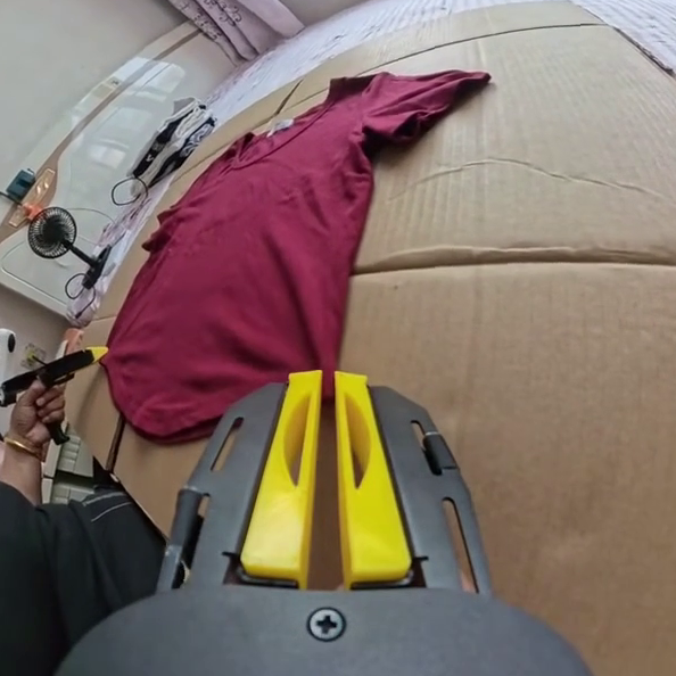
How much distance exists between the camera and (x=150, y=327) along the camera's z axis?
14.61 inches

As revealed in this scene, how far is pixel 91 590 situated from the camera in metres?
0.164

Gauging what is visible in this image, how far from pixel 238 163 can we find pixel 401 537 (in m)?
0.562

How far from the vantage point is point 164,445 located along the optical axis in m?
0.266

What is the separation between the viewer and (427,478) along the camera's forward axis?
2.90 inches

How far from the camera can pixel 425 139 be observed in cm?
24.6

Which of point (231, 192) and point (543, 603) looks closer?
point (543, 603)

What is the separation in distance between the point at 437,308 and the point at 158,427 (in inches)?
10.53

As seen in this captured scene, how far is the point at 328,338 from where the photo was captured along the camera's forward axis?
19.6 centimetres

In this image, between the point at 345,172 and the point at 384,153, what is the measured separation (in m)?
0.040

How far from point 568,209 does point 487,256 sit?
0.058 metres

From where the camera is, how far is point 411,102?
0.893 ft

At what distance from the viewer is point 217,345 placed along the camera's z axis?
0.267m

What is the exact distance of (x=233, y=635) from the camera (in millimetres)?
35

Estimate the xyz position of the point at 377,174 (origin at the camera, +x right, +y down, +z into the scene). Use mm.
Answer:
(34, -139, 256)

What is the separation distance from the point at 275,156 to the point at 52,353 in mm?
1280

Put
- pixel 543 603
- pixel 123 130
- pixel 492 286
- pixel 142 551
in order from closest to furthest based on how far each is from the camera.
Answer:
pixel 543 603, pixel 492 286, pixel 142 551, pixel 123 130

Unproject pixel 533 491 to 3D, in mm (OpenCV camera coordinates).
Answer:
(80, 59, 107)

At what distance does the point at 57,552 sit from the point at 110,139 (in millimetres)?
1577

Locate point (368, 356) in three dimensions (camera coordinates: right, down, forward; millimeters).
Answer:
(17, 10, 181)

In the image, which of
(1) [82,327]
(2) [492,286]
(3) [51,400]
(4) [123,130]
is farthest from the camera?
(4) [123,130]

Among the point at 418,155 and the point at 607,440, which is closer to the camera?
the point at 607,440

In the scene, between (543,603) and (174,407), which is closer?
(543,603)
